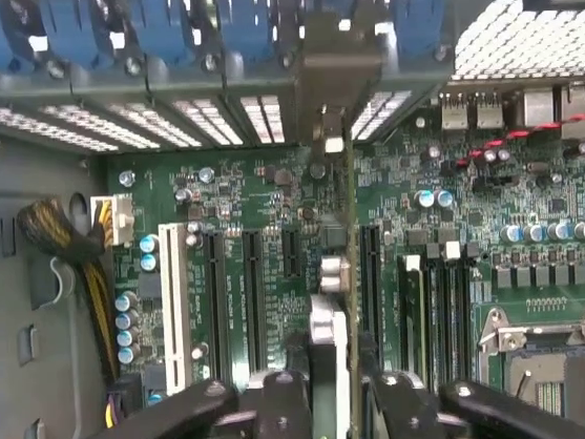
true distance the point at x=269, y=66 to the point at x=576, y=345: 8.7 inches
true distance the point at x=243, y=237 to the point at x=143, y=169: 2.6 inches
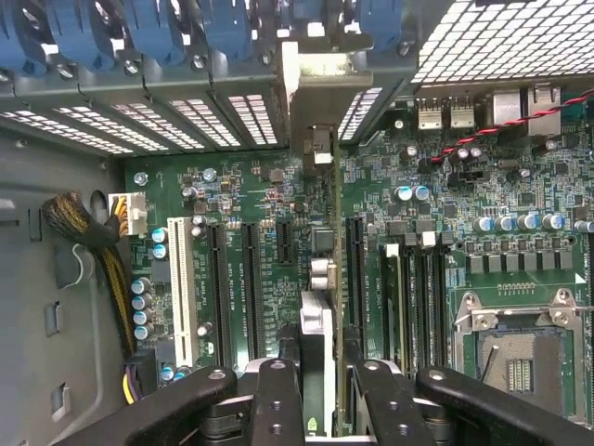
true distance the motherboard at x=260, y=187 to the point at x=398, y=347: 5.0 inches
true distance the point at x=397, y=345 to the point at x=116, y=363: 6.6 inches
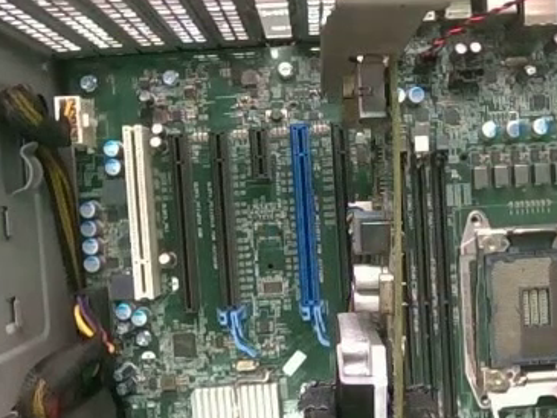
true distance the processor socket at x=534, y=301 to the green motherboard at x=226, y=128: 7.2 inches
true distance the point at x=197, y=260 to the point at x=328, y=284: 2.7 inches
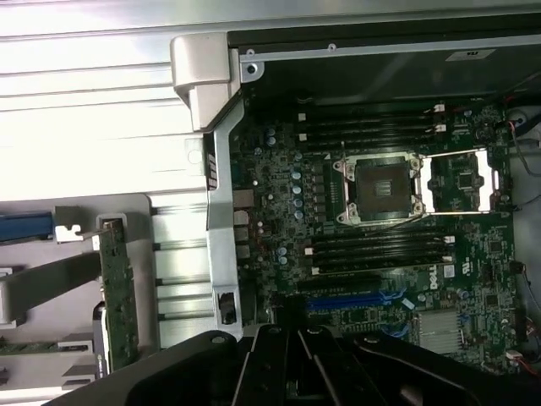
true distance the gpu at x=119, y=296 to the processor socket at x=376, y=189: 11.0 inches
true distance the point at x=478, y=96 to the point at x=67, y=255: 19.0 inches
